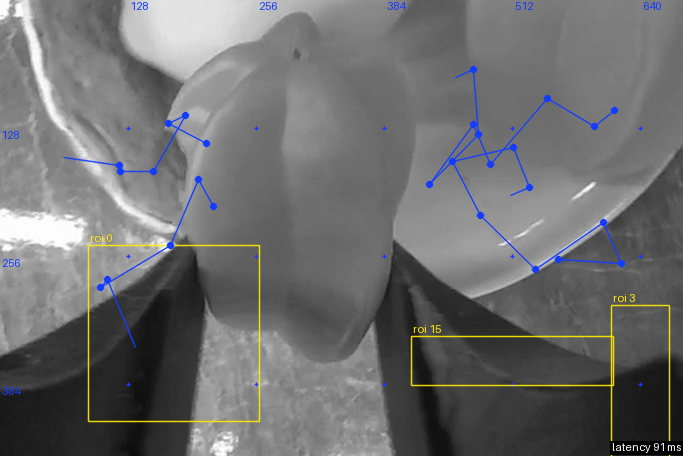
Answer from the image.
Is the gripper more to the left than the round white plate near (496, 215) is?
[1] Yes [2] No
1
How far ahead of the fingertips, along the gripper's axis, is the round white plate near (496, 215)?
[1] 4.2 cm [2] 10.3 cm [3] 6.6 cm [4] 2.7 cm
4
